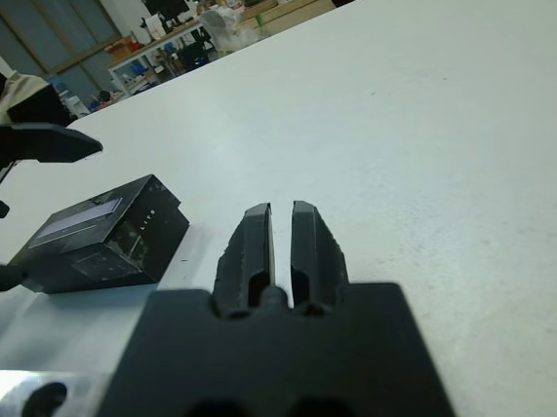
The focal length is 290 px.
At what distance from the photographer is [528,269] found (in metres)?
0.092

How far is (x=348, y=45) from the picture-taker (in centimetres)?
34.7

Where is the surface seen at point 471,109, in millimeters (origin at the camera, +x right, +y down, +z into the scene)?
(110, -56, 166)

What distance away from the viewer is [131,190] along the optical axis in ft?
0.571

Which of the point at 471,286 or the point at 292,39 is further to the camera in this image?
the point at 292,39

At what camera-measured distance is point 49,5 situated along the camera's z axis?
3891 mm

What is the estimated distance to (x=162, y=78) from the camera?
4.096 m

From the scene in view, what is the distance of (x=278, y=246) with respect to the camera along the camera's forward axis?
148 mm

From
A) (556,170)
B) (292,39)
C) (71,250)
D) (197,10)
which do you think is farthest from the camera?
(197,10)

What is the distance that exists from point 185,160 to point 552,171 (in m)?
0.266

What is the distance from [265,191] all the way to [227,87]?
0.973ft

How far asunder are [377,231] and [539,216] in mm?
58

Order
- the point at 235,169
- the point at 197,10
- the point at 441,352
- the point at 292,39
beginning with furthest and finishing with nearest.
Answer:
the point at 197,10
the point at 292,39
the point at 235,169
the point at 441,352

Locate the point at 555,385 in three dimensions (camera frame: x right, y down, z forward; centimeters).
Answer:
(7.1, 4.5, 6.9)

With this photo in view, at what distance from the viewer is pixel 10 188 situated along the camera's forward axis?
52.5 centimetres

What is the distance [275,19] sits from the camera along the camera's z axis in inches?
92.78

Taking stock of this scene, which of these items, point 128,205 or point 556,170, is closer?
point 556,170

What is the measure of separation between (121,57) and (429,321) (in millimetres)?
4371

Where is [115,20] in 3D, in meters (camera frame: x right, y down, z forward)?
(-2.418, -2.787, 4.413)

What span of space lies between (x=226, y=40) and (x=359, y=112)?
2.563 m

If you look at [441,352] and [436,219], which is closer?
[441,352]

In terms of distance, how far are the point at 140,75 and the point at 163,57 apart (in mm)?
896

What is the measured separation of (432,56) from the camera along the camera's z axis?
0.237 m
